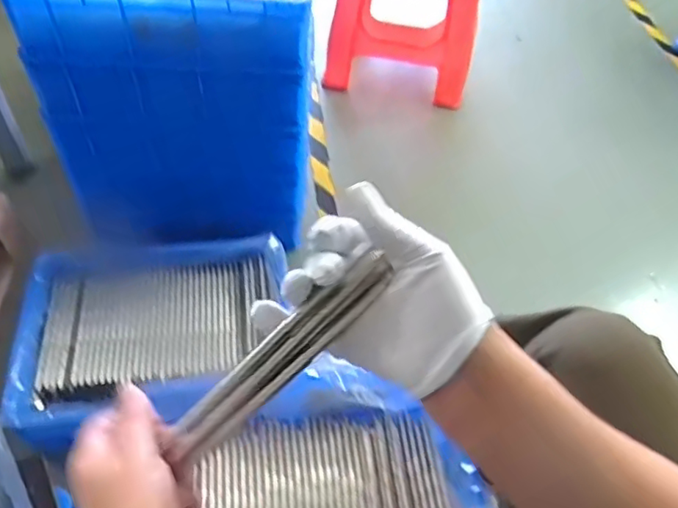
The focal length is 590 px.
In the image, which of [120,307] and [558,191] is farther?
[558,191]

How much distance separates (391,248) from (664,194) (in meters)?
1.391

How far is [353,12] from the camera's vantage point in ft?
4.586

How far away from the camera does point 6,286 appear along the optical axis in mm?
1038

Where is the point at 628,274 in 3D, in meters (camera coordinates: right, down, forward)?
(0.728, 0.051, 1.481)

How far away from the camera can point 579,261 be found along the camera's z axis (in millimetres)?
1609

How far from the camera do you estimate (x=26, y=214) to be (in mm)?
1287

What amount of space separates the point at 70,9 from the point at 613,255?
1335mm

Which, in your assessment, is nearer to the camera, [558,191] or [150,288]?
[150,288]

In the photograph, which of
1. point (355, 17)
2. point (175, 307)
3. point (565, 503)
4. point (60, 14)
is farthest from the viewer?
point (355, 17)

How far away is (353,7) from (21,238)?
88.7 centimetres

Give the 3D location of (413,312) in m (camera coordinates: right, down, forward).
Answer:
(0.043, 0.034, 0.341)

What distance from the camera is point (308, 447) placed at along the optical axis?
2.577 ft

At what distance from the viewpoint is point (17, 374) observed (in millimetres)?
848

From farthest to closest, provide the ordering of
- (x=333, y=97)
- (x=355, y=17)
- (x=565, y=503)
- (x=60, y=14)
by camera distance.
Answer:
(x=333, y=97), (x=355, y=17), (x=60, y=14), (x=565, y=503)

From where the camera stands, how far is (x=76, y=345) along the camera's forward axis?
0.920 m

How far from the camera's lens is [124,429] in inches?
14.34

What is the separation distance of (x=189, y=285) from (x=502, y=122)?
1046mm

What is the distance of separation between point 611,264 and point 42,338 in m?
1.320

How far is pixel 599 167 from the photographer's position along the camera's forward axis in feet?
5.243

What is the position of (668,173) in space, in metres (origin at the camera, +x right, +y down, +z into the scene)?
(0.851, -0.208, 1.521)

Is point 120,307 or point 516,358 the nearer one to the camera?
point 516,358

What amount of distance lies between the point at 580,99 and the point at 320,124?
768 millimetres
